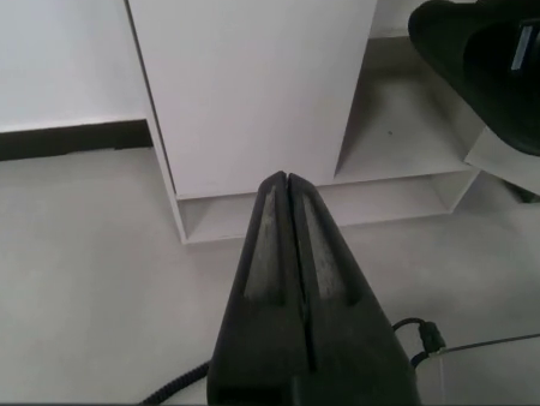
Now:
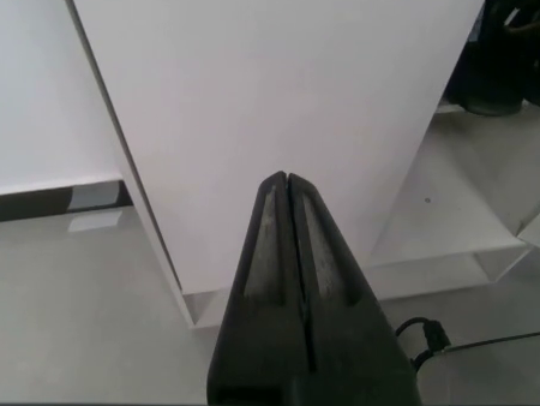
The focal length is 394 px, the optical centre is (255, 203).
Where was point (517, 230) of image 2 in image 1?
[464, 154]
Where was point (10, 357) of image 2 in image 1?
[26, 264]
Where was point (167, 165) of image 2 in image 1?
[168, 61]
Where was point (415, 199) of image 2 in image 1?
[379, 133]
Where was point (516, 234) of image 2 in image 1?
[463, 159]
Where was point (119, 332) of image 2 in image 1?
[121, 246]
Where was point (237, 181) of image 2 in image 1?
[223, 82]
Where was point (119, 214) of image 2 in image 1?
[121, 154]
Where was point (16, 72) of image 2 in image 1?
[37, 12]
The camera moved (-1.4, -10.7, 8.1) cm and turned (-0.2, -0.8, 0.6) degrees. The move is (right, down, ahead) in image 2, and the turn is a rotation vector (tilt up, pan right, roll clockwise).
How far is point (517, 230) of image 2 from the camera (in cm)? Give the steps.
Same point in image 1: (464, 154)
Lens distortion: small
With the camera's turn undone = (464, 154) rotated by (0.2, 0.8, -0.6) degrees = (471, 150)
Disparity in y = 150 − 230 = -80 px
Pixels from centre = 150 − 203 = -53 px
Depth = (focal length × move down − pixels from centre × move ahead) ÷ disparity = (394 × (-10.7) − (-53) × 8.1) ÷ (-80) = (-4215.8 − (-429.3)) ÷ (-80) = -3786.5 ÷ (-80) = 47.3 cm
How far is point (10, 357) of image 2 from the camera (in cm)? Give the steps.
Same point in image 1: (26, 264)
Lens distortion: small
With the camera's turn undone = (26, 264) rotated by (0.2, 0.8, -0.6) degrees = (34, 264)
Disparity in y = 264 − 357 = -93 px
Pixels from centre = 264 − 203 = 61 px
Depth = (focal length × move down − pixels from centre × move ahead) ÷ disparity = (394 × (-10.7) − 61 × 8.1) ÷ (-93) = (-4215.8 − 494.1) ÷ (-93) = -4709.9 ÷ (-93) = 50.6 cm
